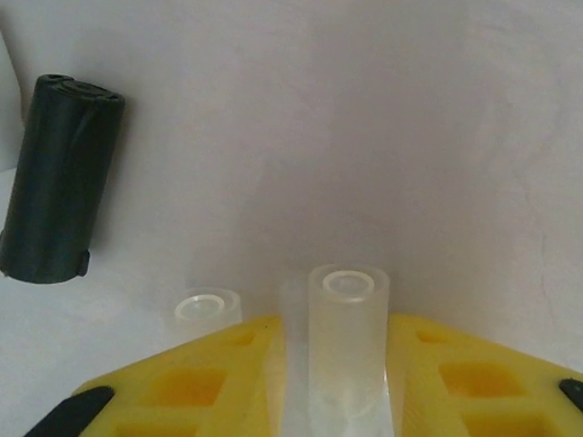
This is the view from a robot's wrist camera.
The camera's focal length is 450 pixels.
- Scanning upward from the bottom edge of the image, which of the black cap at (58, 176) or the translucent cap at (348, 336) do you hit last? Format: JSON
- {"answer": "the black cap"}
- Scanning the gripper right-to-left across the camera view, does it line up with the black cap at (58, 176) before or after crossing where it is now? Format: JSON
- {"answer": "after"}
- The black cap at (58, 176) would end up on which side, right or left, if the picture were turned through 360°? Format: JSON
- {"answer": "left"}
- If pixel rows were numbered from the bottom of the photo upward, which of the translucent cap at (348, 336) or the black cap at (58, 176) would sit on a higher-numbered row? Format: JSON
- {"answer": "the black cap"}
